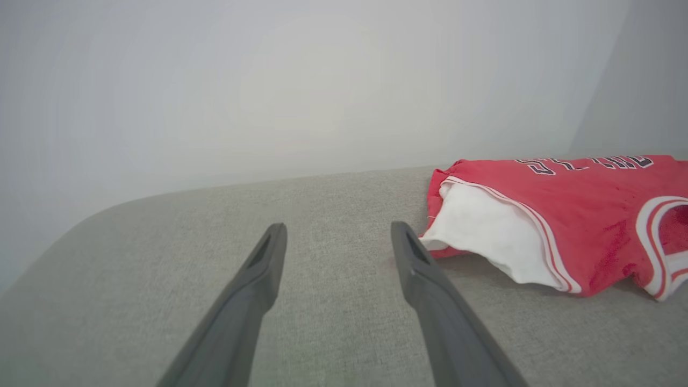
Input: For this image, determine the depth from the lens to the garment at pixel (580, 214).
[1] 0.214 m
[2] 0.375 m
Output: [1]
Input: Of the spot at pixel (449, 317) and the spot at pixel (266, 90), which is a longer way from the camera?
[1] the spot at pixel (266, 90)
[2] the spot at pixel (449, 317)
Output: [1]
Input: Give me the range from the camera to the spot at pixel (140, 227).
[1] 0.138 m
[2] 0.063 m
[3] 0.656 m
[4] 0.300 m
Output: [4]
